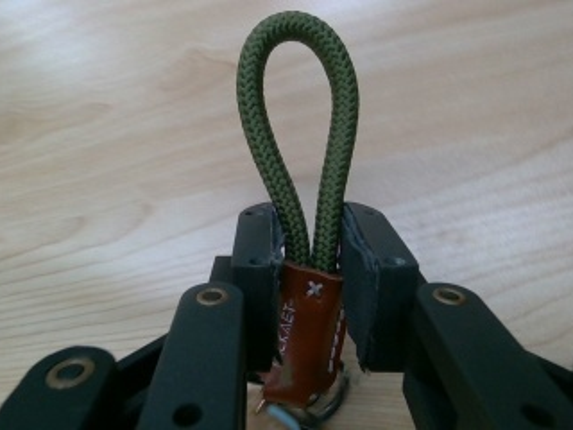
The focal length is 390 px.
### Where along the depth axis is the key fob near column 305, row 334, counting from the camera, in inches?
3.6 inches

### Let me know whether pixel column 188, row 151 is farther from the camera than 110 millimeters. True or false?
true

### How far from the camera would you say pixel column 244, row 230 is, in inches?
3.6 inches

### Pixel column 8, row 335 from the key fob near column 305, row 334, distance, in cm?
14.8 centimeters

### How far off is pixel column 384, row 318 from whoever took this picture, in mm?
76 millimeters

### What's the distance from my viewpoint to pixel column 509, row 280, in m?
0.136 meters

